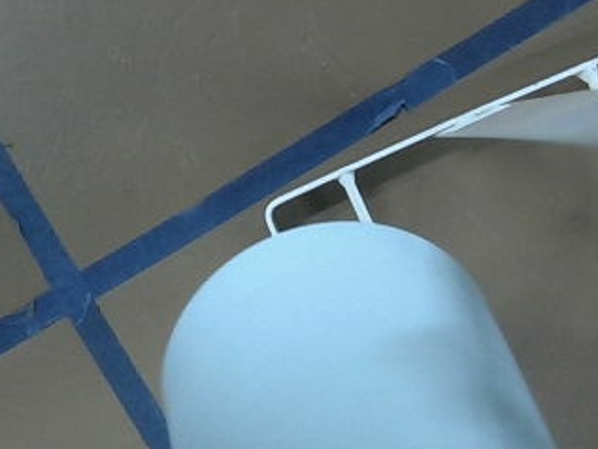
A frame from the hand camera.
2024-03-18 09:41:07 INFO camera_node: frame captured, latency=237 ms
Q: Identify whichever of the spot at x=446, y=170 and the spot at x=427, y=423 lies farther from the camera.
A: the spot at x=446, y=170
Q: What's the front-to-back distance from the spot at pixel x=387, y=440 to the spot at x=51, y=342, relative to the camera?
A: around 14.7 centimetres
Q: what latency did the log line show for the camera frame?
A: 237 ms
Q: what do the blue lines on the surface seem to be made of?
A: blue adhesive tape
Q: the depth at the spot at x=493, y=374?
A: around 15.2 centimetres
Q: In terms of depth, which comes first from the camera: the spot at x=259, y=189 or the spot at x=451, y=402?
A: the spot at x=451, y=402
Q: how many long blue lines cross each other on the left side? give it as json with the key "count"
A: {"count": 2}
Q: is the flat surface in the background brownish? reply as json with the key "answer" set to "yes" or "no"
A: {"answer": "yes"}
